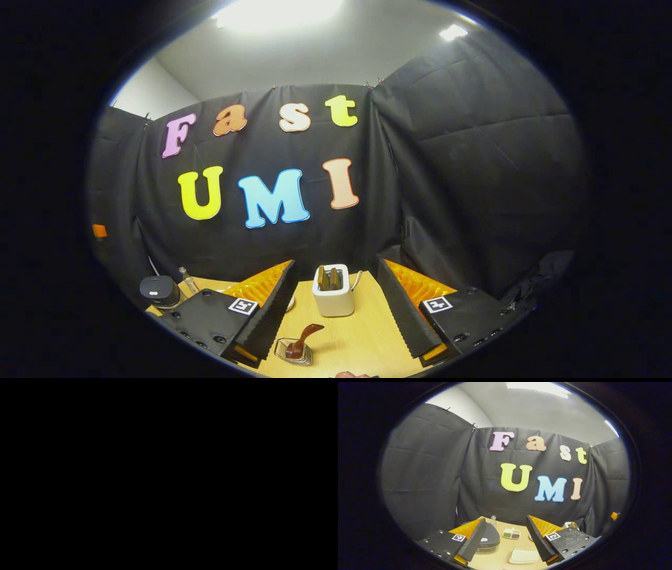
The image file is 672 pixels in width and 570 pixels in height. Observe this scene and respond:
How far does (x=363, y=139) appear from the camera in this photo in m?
1.032

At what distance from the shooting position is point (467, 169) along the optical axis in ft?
1.784

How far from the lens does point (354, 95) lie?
1.071 meters

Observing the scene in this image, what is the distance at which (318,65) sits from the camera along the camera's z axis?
1011 mm

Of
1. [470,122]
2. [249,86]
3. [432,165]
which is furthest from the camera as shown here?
[249,86]

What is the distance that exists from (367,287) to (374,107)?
127.5cm

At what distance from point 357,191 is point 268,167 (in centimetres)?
53.0

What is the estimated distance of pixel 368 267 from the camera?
0.933 metres

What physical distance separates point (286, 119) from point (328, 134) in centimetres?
29.1

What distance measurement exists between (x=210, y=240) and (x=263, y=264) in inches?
14.13

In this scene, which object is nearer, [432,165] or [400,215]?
[432,165]

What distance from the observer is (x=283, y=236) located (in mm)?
844

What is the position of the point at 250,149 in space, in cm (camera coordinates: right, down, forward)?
(-50.4, -27.9, 84.3)

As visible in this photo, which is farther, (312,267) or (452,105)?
(312,267)

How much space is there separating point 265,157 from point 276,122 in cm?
27.2

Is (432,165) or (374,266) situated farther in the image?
(374,266)

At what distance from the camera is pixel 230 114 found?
813 mm

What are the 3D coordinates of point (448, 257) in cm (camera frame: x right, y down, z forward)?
(55.4, 37.3, 65.9)

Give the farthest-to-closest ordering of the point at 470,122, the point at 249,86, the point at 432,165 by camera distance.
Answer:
1. the point at 249,86
2. the point at 432,165
3. the point at 470,122

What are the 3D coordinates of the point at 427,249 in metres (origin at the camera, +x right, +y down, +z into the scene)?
(0.476, 0.348, 0.776)

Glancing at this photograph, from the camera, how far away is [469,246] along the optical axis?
55.0 centimetres

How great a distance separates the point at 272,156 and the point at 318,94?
0.617 meters

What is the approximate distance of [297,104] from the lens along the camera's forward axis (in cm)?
95.7
